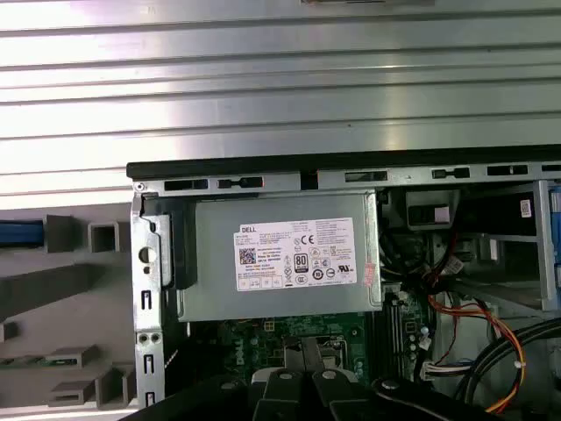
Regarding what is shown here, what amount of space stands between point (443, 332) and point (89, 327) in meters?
0.373

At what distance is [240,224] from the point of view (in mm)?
222

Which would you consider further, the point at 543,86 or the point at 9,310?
the point at 543,86

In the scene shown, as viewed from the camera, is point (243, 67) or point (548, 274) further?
point (243, 67)

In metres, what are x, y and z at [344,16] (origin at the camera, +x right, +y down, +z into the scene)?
(0.073, -0.226, 0.392)

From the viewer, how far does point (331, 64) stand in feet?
1.279

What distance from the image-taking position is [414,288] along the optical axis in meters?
0.354

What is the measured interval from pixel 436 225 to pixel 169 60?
329mm

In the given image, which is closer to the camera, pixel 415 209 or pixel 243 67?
pixel 415 209

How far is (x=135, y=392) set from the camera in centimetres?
34.5

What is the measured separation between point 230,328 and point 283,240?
0.578 feet

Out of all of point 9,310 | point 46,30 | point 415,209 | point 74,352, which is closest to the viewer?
point 415,209

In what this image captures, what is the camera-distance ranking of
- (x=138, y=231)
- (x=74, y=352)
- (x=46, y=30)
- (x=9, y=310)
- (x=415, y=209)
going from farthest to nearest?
(x=46, y=30) → (x=74, y=352) → (x=9, y=310) → (x=415, y=209) → (x=138, y=231)

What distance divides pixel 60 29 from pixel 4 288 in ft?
0.973

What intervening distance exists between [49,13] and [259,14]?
0.234m

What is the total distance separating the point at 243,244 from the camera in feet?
0.728

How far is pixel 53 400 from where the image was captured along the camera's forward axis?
34.4 centimetres

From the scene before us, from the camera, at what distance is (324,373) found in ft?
0.385

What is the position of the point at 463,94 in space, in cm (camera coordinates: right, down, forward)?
(20.8, -13.8, 39.2)

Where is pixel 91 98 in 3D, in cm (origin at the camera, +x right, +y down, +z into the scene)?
(-21.0, -12.9, 38.1)

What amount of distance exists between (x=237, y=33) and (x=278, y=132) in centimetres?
12.2

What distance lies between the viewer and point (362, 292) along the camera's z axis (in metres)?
0.223

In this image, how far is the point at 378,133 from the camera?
388 mm
